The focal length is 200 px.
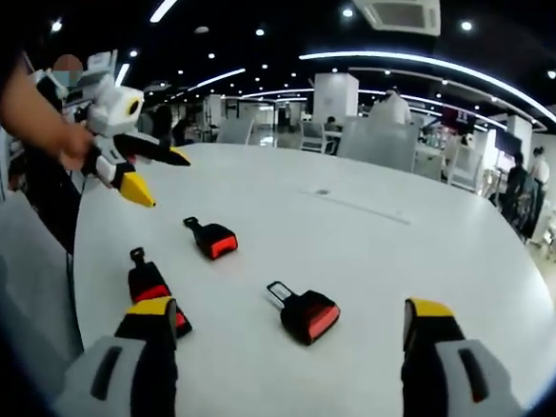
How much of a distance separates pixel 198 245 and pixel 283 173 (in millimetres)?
477

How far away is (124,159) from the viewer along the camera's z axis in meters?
0.194

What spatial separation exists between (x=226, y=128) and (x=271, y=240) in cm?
169.8

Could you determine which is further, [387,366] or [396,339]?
[396,339]

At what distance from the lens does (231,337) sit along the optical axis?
170 millimetres

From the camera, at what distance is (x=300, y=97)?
5.735 m

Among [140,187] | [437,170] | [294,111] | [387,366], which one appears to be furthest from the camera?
[294,111]

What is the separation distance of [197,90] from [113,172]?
7.246 metres

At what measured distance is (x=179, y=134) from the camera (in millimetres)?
4338

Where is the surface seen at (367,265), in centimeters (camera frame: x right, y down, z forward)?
(13.5, 8.5, 27.1)

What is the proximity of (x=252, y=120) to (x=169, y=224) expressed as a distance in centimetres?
138.0

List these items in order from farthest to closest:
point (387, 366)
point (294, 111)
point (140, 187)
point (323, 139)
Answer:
1. point (294, 111)
2. point (323, 139)
3. point (140, 187)
4. point (387, 366)

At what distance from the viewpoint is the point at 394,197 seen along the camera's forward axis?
524mm

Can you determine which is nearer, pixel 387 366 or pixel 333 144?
pixel 387 366

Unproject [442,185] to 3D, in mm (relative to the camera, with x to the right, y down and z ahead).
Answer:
(767, -115, 700)

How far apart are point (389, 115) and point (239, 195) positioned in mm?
2344

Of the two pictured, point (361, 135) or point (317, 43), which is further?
point (317, 43)

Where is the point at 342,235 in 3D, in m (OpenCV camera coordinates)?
(0.116, 0.049, 0.346)

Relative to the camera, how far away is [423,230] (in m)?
0.351

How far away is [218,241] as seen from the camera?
0.924 feet

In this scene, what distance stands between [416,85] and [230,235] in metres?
6.833

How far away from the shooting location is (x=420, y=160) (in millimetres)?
2267

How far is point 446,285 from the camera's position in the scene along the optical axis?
0.206 meters
